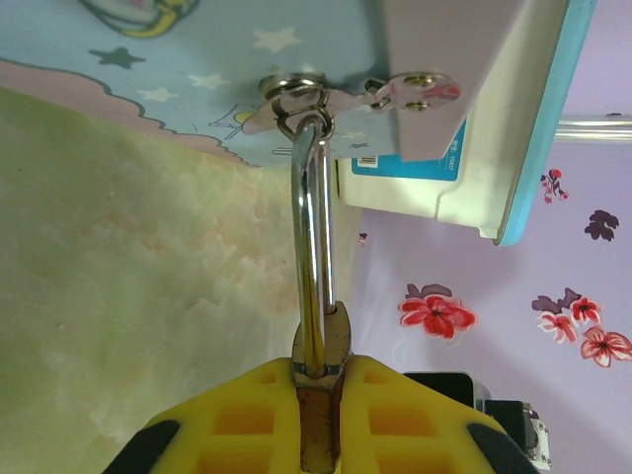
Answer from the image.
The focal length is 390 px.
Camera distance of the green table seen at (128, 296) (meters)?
The camera is 0.115 m from the green table seen at (128, 296).

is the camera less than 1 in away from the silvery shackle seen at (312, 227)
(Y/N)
N.

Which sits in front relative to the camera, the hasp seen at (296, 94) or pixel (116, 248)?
The hasp seen at (296, 94) is nearer the lens.

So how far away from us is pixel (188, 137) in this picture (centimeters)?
I'd say 10.8 cm.

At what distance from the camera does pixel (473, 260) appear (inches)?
Roughly 25.6 in.

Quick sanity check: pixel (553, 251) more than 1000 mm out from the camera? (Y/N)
N.

